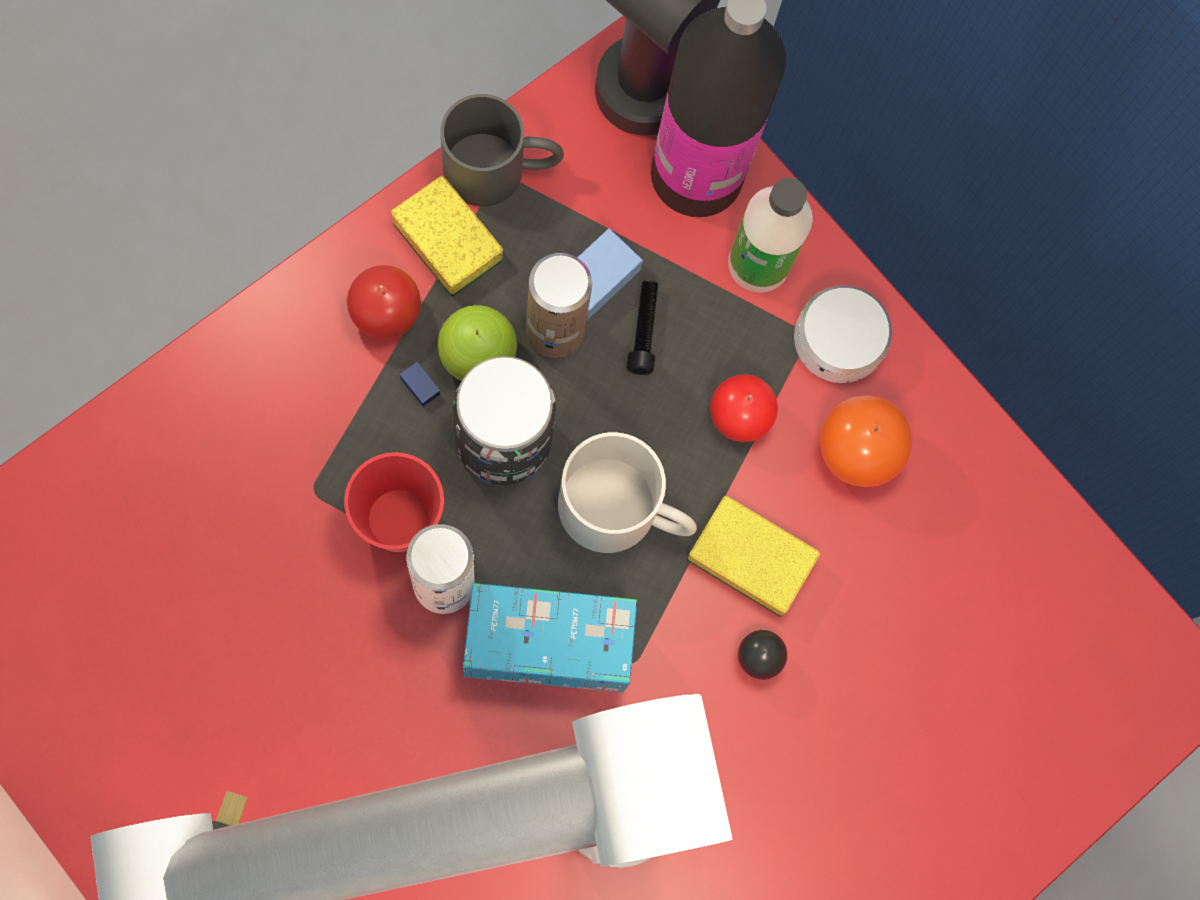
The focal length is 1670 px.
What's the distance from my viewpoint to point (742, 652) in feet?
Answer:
About 4.7 ft.
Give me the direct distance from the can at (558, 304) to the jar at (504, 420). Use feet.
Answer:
Straight line: 0.4 ft.
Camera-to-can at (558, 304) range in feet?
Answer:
I'd estimate 4.6 ft.
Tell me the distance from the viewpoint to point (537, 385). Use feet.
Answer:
Looks like 4.5 ft.
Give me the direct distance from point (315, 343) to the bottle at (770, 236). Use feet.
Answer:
My estimate is 1.4 ft.
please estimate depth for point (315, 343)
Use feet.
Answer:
I'd estimate 4.9 ft.
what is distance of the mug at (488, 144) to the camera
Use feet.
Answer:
Maybe 5.1 ft.
